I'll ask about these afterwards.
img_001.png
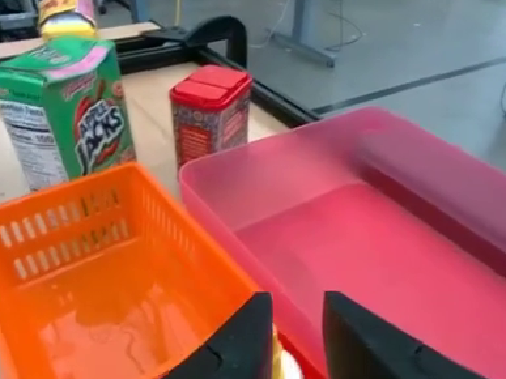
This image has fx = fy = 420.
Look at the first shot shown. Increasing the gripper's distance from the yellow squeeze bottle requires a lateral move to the right.
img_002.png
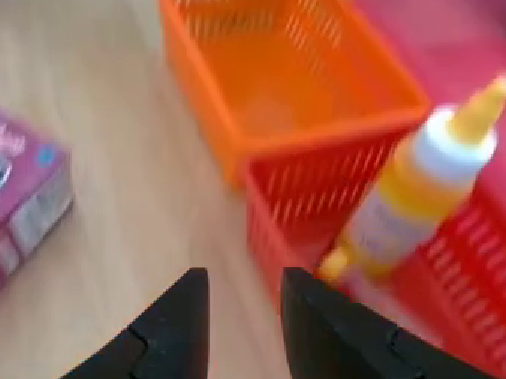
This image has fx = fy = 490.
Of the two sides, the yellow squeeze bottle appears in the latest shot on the right.
